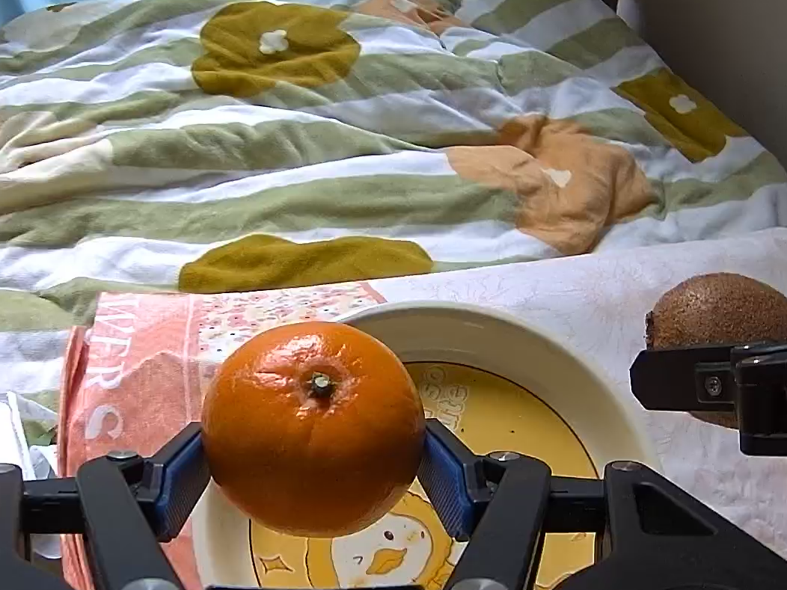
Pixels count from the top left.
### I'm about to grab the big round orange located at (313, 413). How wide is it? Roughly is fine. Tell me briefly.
Something like 51 mm.

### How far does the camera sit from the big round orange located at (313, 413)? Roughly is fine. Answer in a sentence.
I'd say 117 mm.

